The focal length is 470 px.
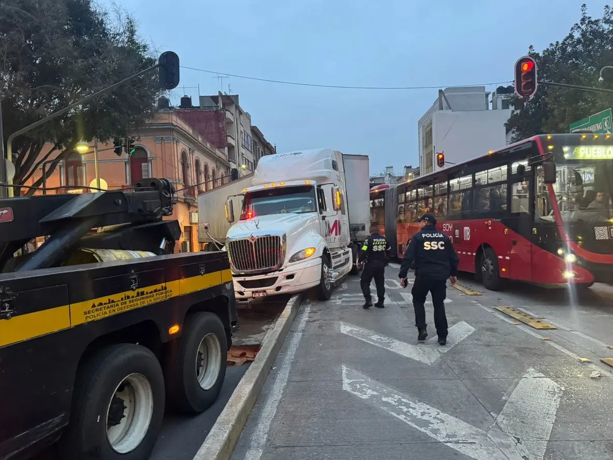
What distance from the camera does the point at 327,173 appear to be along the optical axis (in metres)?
12.6

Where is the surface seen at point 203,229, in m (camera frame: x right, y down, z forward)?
(-3.07, -0.02, 14.21)

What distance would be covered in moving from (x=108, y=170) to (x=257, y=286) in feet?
94.2

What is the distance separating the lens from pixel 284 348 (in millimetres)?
6962

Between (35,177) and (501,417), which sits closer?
(501,417)

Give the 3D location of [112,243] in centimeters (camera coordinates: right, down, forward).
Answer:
(-195, 14, 481)

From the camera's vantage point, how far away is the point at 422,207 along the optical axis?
56.2ft

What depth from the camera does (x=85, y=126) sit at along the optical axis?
725 inches

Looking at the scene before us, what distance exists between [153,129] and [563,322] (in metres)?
31.1

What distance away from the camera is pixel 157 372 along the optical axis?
3806mm

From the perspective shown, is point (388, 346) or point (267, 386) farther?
point (388, 346)

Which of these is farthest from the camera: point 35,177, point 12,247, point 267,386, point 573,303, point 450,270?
point 35,177

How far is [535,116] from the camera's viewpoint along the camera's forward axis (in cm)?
3464

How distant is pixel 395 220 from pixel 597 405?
16.5m

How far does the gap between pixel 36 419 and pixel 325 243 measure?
864 cm

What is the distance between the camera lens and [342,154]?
1524cm

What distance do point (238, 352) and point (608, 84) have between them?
88.7 feet

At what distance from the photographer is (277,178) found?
41.6 ft

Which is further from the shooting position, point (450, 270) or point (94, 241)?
point (450, 270)

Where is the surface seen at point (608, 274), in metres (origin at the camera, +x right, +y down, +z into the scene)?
(5.81, 0.85, 9.03)

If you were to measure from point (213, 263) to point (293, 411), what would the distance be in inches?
68.1

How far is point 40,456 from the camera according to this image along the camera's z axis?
10.5 ft

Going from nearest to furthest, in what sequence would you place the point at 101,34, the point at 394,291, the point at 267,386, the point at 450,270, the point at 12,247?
the point at 12,247, the point at 267,386, the point at 450,270, the point at 394,291, the point at 101,34
